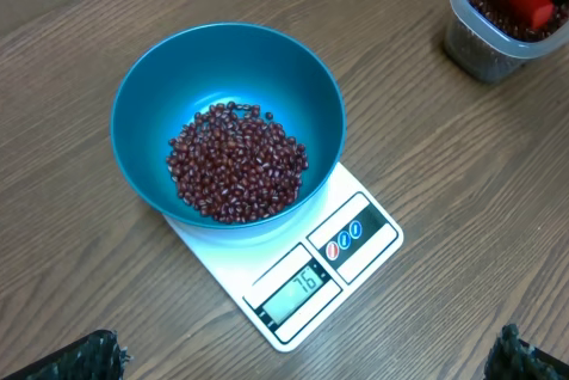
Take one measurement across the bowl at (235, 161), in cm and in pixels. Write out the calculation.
Actual span ≈ 16.7 cm
Opposite edges: (111, 125), (345, 125)
Span in the image = 345 - 111 = 234 px
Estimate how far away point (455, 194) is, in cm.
38.7
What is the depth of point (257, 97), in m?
0.351
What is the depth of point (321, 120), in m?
0.324
